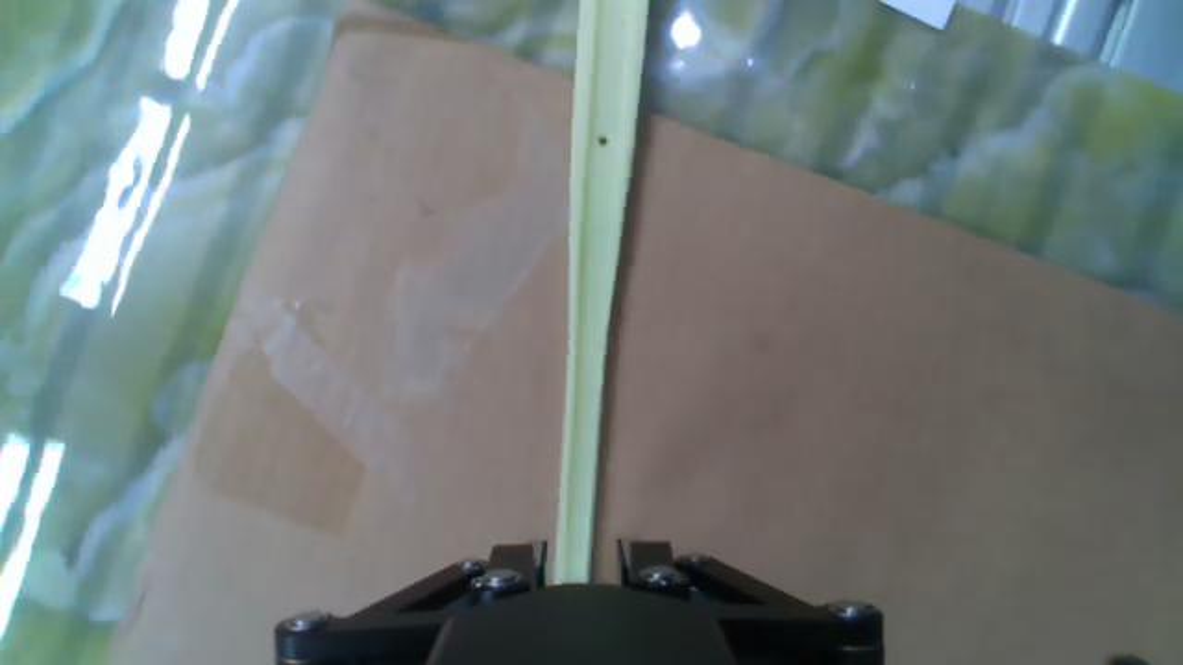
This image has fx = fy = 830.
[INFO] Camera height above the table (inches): 12
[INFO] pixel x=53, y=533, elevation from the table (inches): 0
